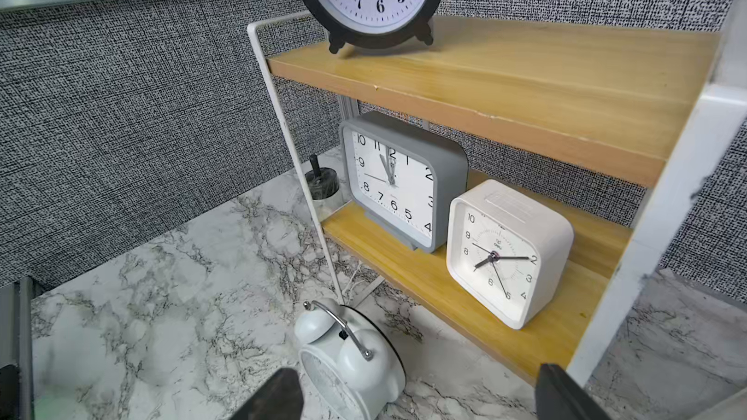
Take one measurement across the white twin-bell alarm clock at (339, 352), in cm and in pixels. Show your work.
Real size ≈ 12.1 cm
Edges: (302, 314), (387, 402)
Apparent size = √((387 - 302)² + (402 - 314)²) = 122 px
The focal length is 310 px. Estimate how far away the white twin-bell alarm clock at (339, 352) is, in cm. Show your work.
Depth = focal length · real size / apparent size = 310 · 12.1 / 122 = 30.7 cm
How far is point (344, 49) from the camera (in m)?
0.26
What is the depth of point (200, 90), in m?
0.67
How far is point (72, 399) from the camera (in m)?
0.40
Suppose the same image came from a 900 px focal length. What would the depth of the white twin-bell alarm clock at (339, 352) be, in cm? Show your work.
Depth = focal length · real size / apparent size = 900 · 12.1 / 122 = 89.3 cm
